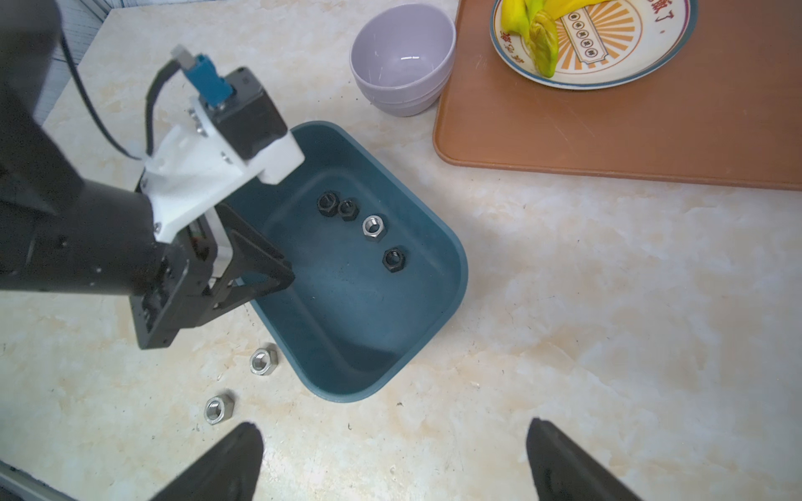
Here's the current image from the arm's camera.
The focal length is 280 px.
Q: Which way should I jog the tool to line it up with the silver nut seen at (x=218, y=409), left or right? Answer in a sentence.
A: The side of the gripper that the silver nut seen at (x=218, y=409) is on is the left.
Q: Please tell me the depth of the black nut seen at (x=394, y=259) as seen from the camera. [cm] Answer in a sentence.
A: The range from the camera to the black nut seen at (x=394, y=259) is 29 centimeters.
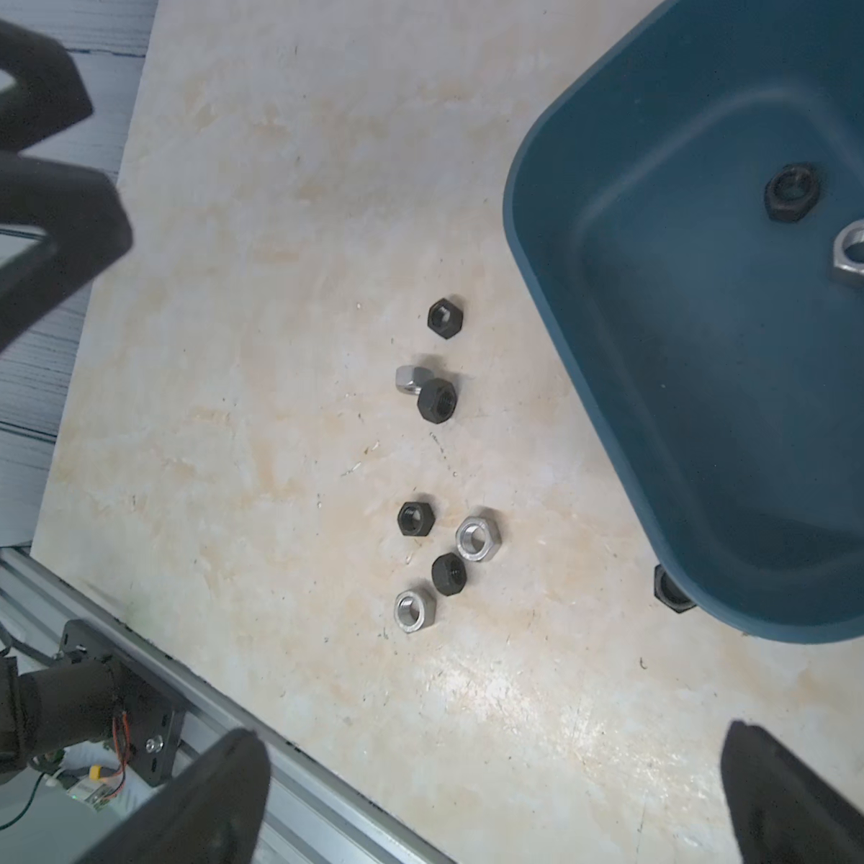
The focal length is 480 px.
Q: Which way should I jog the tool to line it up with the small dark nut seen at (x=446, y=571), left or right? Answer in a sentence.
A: The side of the gripper that the small dark nut seen at (x=446, y=571) is on is the left.
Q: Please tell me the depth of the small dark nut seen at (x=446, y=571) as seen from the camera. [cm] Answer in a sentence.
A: The range from the camera to the small dark nut seen at (x=446, y=571) is 28 centimeters.
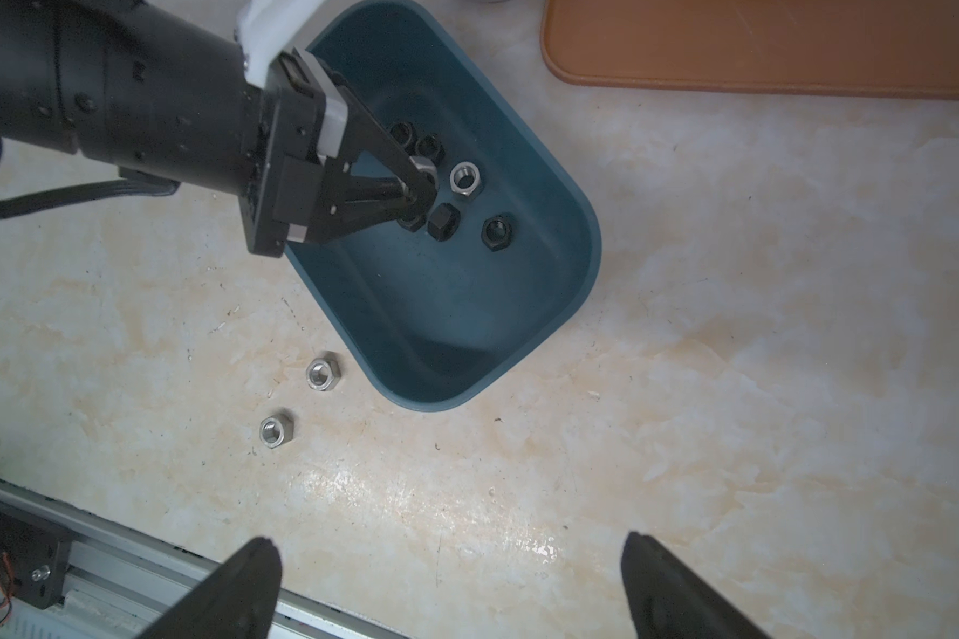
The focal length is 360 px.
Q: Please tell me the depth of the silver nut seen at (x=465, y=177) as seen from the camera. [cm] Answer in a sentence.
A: The range from the camera to the silver nut seen at (x=465, y=177) is 28 centimeters.
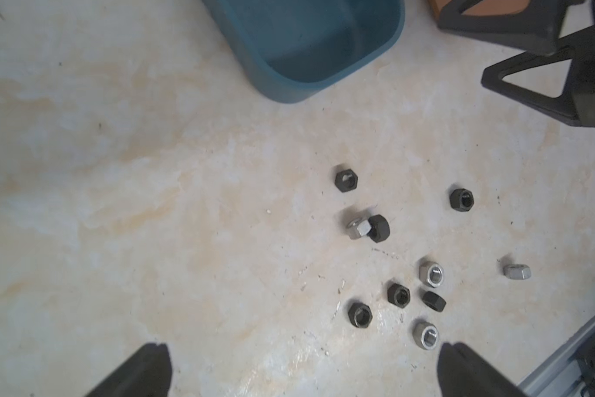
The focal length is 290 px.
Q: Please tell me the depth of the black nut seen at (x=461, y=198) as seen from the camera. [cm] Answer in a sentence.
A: The range from the camera to the black nut seen at (x=461, y=198) is 34 centimeters.
